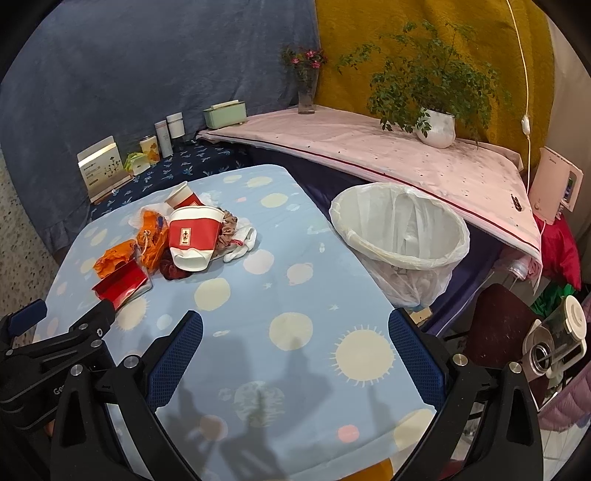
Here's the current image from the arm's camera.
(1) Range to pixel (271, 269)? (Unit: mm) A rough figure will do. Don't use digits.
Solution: Three hundred eighteen millimetres
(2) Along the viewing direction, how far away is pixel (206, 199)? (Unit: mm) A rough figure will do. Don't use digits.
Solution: Four hundred forty-six millimetres
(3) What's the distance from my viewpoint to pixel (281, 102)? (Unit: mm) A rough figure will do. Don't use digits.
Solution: One thousand two hundred twenty-four millimetres
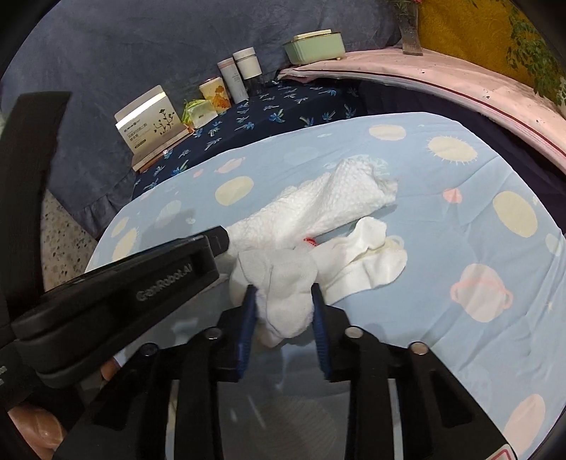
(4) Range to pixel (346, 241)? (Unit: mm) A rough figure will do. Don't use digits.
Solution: One hundred thirty-four millimetres
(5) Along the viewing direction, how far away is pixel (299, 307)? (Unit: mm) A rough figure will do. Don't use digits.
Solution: Ninety-seven millimetres
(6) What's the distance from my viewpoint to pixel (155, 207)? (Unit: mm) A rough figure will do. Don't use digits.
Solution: Two hundred ninety-two millimetres
